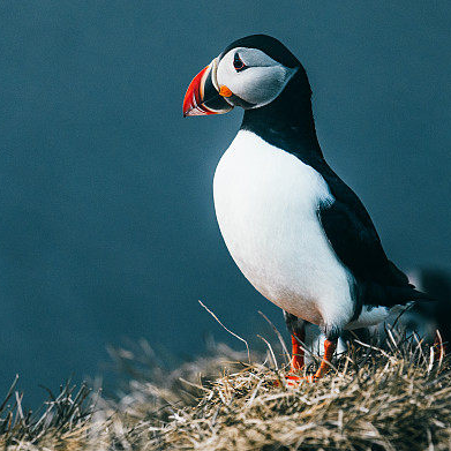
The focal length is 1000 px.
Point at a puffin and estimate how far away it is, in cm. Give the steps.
Pixel: (293, 203)
Edge pixels: (227, 47), (345, 328)
Apparent size = √((345 - 227)² + (328 - 47)²) = 305 px
True size ≈ 21.0 cm
Distance = focal length × true size / apparent size = 1000 × 21.0 / 305 = 68.9 cm
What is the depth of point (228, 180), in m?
0.690
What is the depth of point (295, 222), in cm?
67.5
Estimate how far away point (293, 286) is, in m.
0.686
